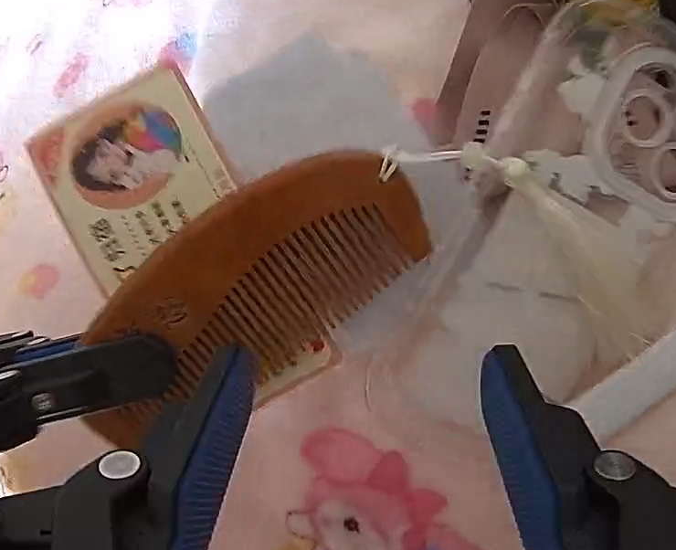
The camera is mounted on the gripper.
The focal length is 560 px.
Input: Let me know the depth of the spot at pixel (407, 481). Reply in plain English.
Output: It's roughly 18.7 cm from the lens.
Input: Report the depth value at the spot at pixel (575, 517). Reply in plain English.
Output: 6.6 cm or so.
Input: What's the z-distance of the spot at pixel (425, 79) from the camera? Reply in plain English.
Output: Its depth is about 19.8 cm.
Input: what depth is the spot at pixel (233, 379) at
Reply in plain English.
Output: 10.5 cm.
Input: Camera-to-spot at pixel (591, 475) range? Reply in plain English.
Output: About 7.0 cm.
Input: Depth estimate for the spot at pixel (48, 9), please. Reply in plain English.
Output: Maybe 36.8 cm.
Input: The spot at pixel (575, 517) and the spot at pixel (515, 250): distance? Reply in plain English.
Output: The distance is about 11.5 cm.
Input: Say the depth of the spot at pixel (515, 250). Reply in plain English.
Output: Somewhere near 17.1 cm.
